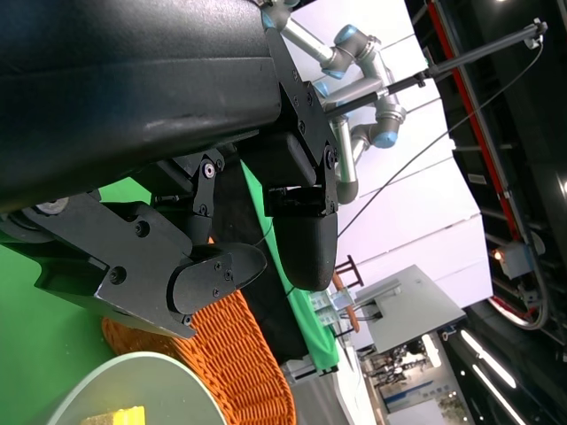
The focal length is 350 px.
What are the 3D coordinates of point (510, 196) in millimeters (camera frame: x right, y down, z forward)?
(2384, -182, 3706)

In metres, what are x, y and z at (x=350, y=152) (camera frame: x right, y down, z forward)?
(0.263, -0.261, 1.506)

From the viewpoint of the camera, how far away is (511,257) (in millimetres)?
4244

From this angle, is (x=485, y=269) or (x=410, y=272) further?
(x=485, y=269)

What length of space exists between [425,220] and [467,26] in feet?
6.892

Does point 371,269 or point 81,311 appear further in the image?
point 371,269

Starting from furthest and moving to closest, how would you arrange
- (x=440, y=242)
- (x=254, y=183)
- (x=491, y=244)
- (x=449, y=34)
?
1. (x=491, y=244)
2. (x=449, y=34)
3. (x=440, y=242)
4. (x=254, y=183)

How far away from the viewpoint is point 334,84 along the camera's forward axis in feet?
5.390

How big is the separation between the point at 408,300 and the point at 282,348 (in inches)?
28.73

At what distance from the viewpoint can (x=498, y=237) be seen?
4.635 metres

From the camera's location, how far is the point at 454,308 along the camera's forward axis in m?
1.318

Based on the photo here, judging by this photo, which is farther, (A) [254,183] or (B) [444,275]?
(B) [444,275]

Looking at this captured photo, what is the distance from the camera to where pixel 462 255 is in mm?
2156

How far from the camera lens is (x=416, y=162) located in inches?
76.89

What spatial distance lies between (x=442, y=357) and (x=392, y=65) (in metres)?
4.273

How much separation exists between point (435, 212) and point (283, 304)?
4.594ft

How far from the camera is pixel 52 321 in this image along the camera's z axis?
28.3 centimetres

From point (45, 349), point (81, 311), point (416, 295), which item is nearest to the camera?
point (45, 349)

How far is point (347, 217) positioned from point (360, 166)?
304mm

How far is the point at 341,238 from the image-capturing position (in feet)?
6.728

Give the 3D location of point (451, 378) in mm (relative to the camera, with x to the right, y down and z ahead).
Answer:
(2244, 2300, 4765)

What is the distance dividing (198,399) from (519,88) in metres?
3.527

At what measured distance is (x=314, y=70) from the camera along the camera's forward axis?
169.2 cm
